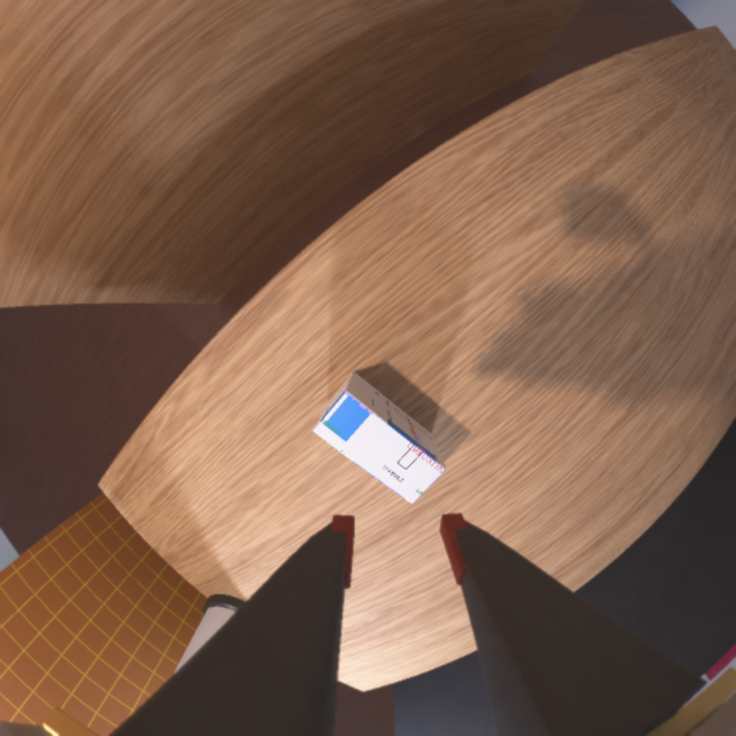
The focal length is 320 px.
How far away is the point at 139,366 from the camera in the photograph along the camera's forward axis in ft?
3.946

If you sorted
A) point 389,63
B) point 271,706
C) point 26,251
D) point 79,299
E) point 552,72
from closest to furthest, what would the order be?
point 271,706 < point 26,251 < point 79,299 < point 389,63 < point 552,72

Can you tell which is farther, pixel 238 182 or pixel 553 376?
pixel 238 182

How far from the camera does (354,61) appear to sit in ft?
1.472

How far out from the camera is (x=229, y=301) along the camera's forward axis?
1.148m

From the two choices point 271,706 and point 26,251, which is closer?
point 271,706

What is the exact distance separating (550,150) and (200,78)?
0.469m

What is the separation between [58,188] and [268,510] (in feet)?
1.695

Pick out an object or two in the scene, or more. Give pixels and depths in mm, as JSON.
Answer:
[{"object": "box", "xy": [380, 438], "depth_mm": 214}]

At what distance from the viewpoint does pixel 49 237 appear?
0.298m

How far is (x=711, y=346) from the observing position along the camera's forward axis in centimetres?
26.1

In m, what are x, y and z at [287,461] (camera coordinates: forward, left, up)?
(0.296, 0.077, -0.090)

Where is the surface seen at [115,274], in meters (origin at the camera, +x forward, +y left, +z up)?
(0.520, 0.534, 0.198)

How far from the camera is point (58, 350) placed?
1.206m

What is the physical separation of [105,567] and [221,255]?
2.751 feet

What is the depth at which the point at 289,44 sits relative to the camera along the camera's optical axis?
0.324 m

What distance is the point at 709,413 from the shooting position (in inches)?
10.88

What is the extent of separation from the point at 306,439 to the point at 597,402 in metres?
0.297
